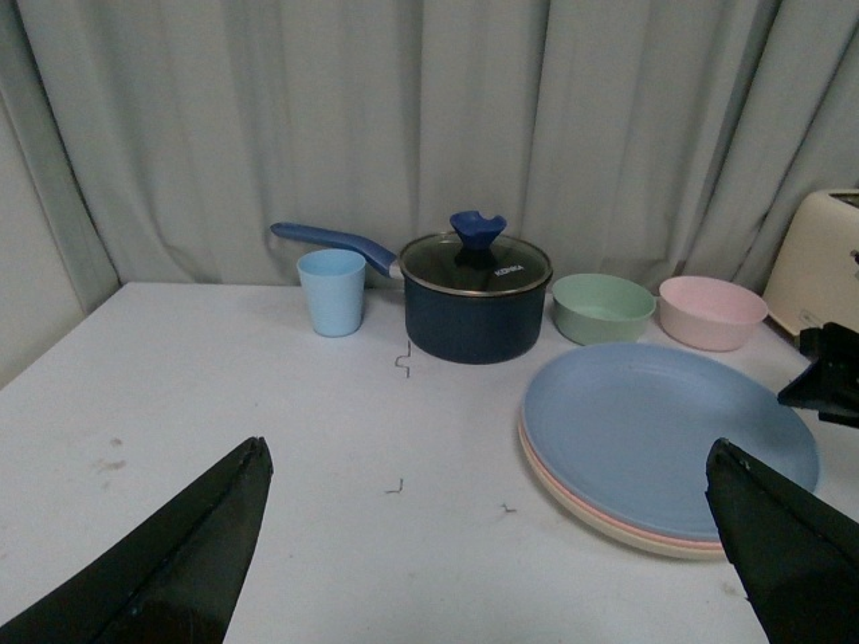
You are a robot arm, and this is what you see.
State the distance between the gripper fingertips and the blue plate at pixel x=666, y=430.
43.3 centimetres
